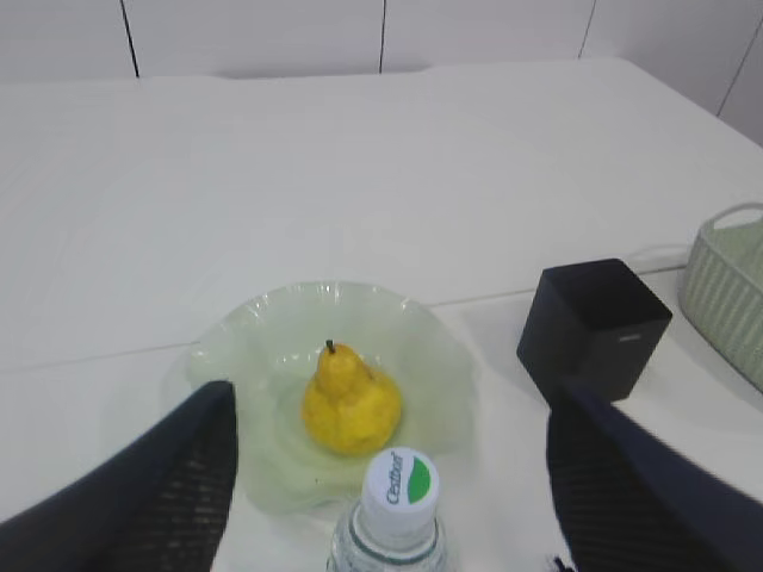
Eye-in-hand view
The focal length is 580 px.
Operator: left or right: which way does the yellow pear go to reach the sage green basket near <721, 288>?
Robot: Right
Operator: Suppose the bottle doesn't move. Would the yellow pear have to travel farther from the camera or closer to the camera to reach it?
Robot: Closer
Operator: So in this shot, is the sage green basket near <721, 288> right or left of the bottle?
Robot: Right
